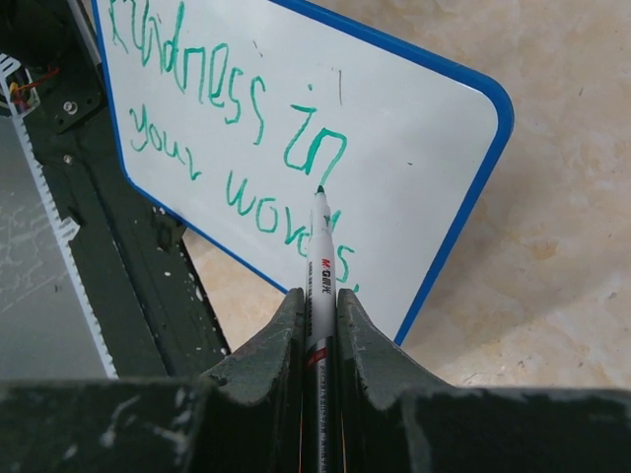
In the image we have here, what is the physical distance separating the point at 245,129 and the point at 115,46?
129 millimetres

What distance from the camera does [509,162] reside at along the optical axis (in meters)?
0.330

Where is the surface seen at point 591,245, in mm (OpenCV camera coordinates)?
(207, 7, 308)

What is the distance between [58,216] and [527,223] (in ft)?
1.497

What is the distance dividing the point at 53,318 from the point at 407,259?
0.390m

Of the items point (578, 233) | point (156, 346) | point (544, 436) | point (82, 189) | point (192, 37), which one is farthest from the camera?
point (82, 189)

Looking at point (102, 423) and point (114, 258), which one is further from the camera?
point (114, 258)

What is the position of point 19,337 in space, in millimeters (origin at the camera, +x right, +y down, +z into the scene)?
(-315, 108, 465)

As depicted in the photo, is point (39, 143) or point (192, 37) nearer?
point (192, 37)

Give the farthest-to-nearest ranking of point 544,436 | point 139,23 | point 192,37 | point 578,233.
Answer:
1. point 578,233
2. point 139,23
3. point 192,37
4. point 544,436

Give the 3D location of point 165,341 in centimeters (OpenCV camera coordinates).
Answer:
(-14.4, 10.1, 41.5)

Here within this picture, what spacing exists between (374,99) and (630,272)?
240mm

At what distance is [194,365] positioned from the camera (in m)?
0.403

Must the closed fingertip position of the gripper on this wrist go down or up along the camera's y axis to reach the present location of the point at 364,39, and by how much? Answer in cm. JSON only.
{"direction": "up", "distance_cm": 11.4}

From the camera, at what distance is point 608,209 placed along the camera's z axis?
0.306m

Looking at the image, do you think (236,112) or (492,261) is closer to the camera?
(236,112)

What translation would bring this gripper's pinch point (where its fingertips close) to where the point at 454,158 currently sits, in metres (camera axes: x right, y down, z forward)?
(0.063, -0.059, 0.053)

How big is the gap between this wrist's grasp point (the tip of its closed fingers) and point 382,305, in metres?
0.144

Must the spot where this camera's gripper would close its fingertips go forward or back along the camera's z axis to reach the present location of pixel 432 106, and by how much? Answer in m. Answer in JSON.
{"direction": "forward", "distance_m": 0.046}

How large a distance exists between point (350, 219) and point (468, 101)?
0.103 m

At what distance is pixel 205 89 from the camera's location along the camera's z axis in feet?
0.928

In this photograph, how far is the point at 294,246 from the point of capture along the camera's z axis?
311 mm

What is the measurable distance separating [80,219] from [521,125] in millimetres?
429

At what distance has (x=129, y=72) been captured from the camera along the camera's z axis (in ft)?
1.062

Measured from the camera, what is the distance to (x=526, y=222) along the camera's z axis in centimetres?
32.3

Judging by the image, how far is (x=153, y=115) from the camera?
333mm

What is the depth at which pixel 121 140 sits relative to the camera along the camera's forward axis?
38.1 centimetres
